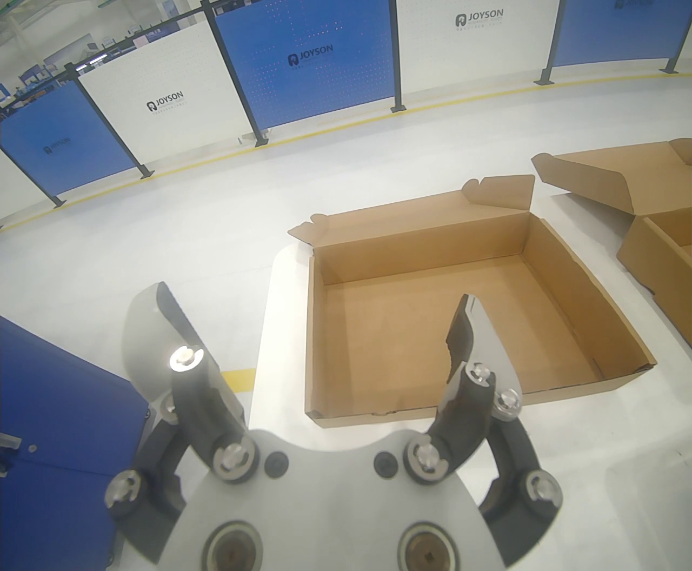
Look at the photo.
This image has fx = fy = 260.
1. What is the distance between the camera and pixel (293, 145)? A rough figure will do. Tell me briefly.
Looks like 2.6 m.
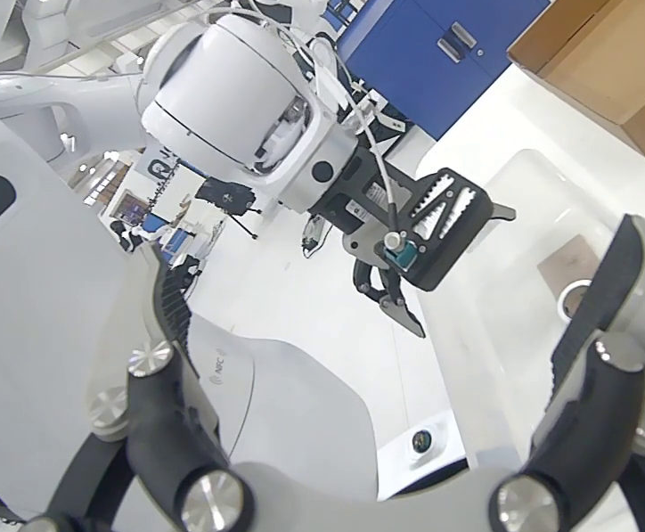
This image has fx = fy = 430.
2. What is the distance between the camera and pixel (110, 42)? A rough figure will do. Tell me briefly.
Looks like 5.7 m.
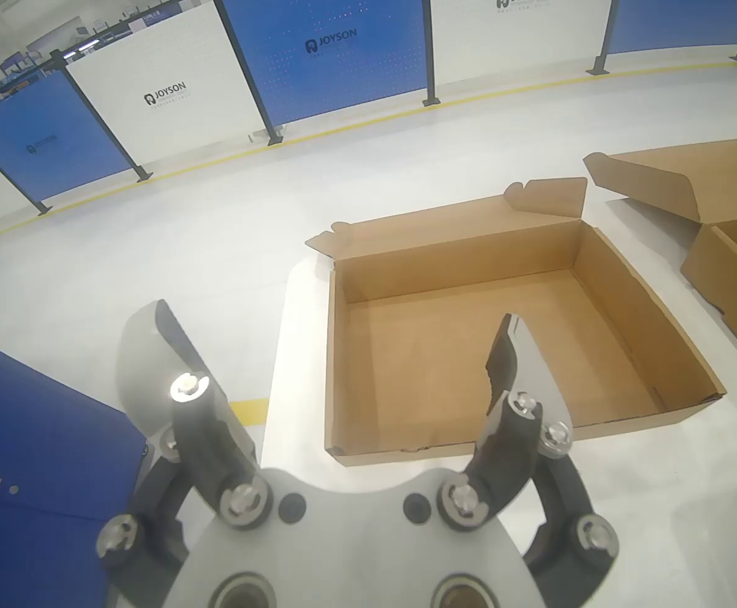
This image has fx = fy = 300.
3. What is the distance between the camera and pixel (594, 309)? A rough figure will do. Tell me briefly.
Looks like 0.3 m.
